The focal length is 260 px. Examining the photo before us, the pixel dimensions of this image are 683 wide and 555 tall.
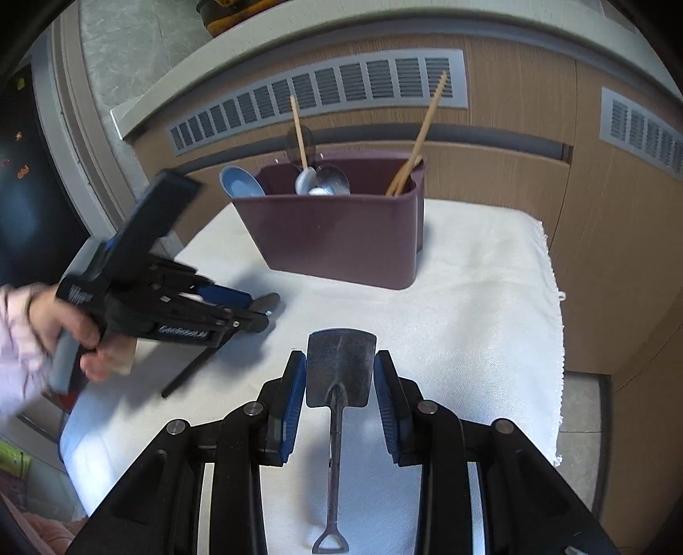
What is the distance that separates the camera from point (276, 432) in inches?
2.69

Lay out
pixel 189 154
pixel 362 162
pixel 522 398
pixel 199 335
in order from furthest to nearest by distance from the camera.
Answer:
pixel 189 154
pixel 362 162
pixel 199 335
pixel 522 398

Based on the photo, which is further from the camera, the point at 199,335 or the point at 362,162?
the point at 362,162

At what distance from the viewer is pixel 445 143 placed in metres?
0.265

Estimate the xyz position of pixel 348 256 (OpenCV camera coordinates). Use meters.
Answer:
(0.007, -0.027, 0.220)

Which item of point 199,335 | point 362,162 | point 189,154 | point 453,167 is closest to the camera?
point 199,335

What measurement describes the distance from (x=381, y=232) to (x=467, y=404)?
0.437 ft

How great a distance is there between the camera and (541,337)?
6.19 inches

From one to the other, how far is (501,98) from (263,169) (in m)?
0.280

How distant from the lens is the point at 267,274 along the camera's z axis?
282mm

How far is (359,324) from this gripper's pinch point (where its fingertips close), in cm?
8.6

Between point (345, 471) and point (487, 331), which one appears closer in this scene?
point (345, 471)

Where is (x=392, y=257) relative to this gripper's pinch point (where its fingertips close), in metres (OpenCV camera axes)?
(0.040, -0.061, 0.074)

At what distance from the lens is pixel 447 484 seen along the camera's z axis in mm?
45

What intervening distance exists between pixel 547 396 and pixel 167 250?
87.9 centimetres

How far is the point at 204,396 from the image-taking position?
192mm

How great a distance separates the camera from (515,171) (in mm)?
244

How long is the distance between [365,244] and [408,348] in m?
0.086

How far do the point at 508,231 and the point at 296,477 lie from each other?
30.5 cm

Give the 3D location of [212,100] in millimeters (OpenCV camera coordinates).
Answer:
(-210, -312, 312)

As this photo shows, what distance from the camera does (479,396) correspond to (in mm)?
144

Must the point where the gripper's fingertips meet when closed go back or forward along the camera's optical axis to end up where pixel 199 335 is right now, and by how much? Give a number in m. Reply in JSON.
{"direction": "forward", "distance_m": 0.039}

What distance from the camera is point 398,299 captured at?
0.729ft

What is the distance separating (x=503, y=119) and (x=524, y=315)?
8.60 inches

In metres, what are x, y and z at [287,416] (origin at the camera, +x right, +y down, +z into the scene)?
(-0.017, 0.040, 0.074)

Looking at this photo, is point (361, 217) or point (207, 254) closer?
point (361, 217)

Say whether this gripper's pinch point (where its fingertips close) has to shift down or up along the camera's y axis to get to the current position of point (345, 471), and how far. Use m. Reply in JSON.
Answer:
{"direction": "down", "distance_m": 0.077}
